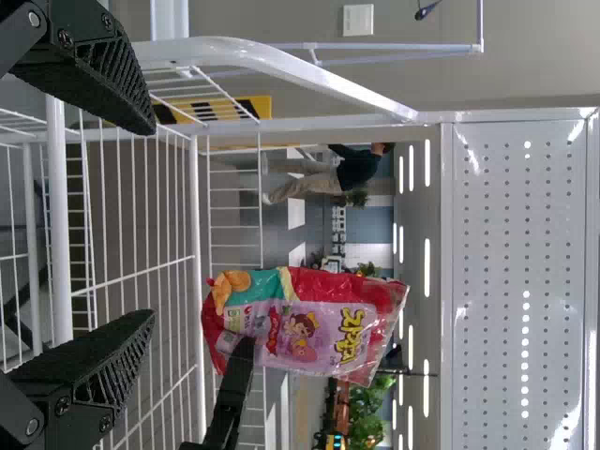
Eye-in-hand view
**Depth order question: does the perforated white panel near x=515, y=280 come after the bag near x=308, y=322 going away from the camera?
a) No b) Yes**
b

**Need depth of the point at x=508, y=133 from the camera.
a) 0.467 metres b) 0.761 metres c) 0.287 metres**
a

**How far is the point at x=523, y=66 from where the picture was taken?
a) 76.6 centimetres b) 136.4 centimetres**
b

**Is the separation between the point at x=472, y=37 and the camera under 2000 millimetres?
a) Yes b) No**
a

